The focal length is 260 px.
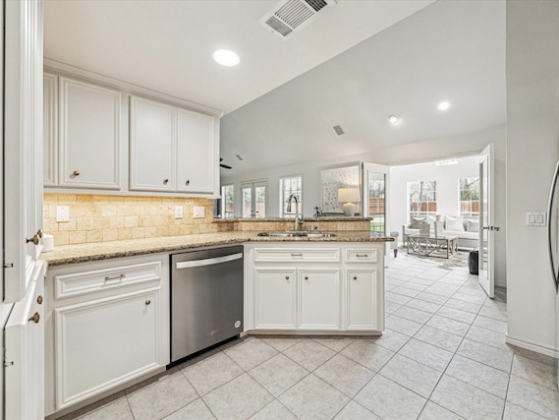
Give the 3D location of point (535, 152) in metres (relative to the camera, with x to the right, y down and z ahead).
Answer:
(2.07, -0.46, 1.98)

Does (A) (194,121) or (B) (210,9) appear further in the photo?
(A) (194,121)

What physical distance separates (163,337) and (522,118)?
3254 mm

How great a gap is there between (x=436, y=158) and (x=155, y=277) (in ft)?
16.0

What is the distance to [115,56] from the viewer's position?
1.86m

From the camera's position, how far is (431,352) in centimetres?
206

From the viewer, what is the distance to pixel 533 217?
200 cm

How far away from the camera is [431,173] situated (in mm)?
7852

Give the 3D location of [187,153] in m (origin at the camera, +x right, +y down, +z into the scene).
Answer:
(-0.87, -0.53, 2.52)

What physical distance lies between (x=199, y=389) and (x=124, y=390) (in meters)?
0.49

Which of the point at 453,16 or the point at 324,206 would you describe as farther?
the point at 324,206

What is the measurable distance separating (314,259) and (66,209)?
77.8 inches

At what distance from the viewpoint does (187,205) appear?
8.86 ft

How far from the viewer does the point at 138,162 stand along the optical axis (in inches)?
88.2

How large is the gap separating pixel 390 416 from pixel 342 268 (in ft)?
3.40

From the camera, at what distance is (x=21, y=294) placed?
725mm

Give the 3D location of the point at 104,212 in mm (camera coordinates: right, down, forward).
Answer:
(-1437, 25, 2232)

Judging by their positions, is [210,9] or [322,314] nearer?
[210,9]

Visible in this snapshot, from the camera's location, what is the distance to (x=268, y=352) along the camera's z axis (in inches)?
83.6

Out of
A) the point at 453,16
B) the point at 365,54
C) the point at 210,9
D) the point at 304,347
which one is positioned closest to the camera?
the point at 210,9

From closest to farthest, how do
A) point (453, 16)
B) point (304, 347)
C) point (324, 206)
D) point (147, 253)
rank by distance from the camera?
point (147, 253) → point (304, 347) → point (453, 16) → point (324, 206)

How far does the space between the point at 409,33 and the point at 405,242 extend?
18.7 ft

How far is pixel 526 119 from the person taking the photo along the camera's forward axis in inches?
79.1
